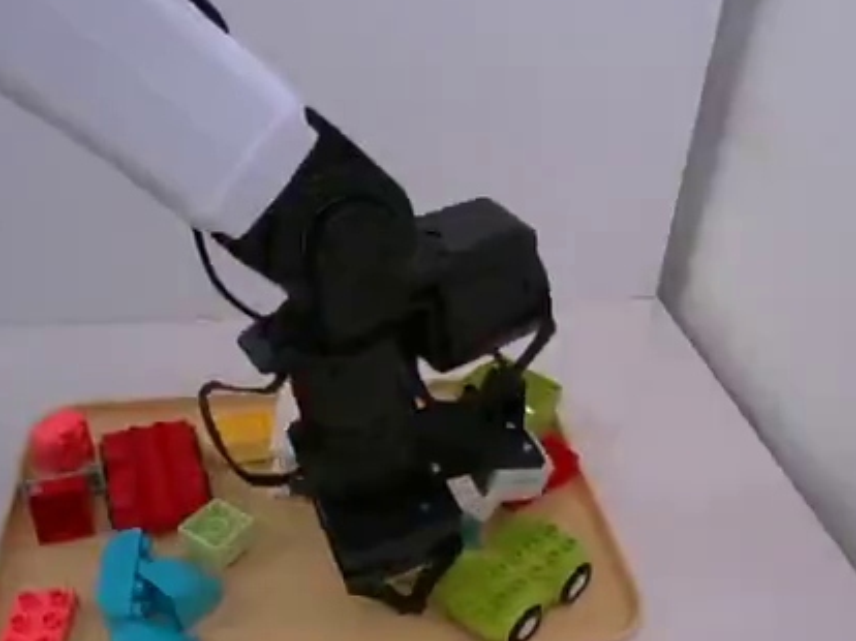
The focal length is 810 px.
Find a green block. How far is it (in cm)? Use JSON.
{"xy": [216, 532], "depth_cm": 49.6}
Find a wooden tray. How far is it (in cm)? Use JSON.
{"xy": [286, 635], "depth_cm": 47.1}
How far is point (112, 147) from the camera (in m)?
0.245
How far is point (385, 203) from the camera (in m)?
0.305
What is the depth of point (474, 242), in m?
0.365
